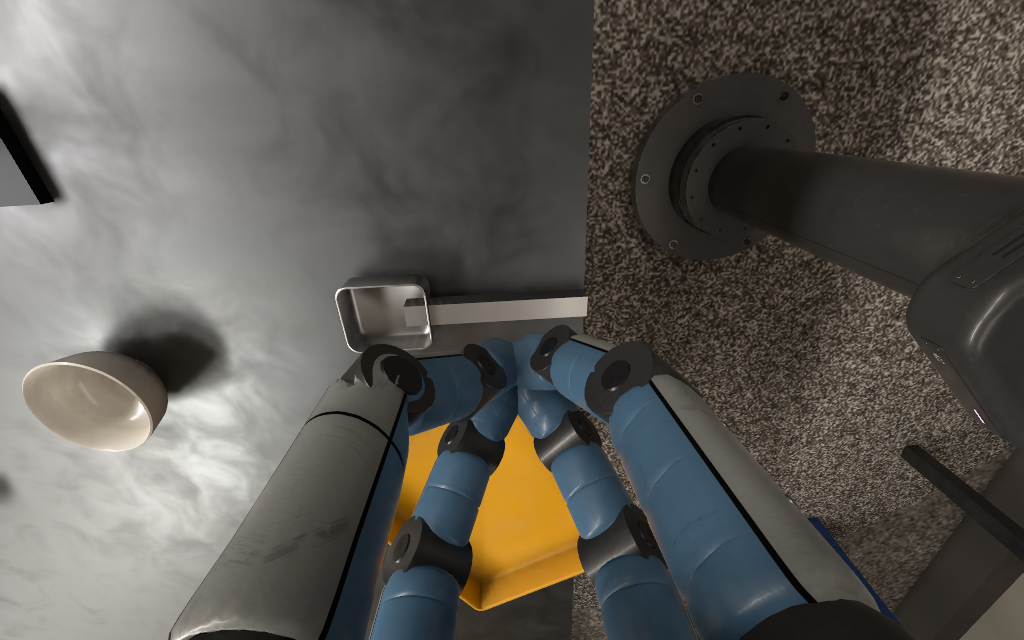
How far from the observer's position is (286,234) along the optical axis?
1.009ft

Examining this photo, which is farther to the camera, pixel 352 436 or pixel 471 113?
pixel 471 113

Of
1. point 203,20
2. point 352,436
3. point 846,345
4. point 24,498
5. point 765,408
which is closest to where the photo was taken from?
point 352,436

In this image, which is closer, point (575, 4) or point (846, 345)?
point (575, 4)

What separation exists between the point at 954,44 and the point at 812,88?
1.109 feet

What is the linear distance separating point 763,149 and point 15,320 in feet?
3.86

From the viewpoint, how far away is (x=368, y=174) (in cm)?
28.8

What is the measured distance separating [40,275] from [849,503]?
2.58m

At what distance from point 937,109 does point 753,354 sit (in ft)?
2.68

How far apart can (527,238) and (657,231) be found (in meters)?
0.93

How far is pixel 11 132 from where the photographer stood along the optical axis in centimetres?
26.9

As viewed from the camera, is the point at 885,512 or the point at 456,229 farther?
the point at 885,512

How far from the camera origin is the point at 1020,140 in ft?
3.54

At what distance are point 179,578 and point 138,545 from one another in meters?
0.07

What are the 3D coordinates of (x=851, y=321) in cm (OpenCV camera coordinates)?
(116.3, 0.5, 133.8)

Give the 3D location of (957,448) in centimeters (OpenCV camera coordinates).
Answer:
(186.4, 53.8, 163.4)

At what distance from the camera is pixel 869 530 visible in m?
1.88

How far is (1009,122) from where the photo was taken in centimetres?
105.8

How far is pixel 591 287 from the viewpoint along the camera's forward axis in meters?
1.26

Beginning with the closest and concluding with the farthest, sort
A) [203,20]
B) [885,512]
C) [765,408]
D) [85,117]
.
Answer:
[203,20]
[85,117]
[765,408]
[885,512]

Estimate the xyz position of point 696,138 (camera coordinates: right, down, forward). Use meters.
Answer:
(0.463, -0.456, 0.981)

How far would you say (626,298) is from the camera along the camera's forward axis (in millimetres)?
1280

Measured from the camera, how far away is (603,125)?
1.04 m
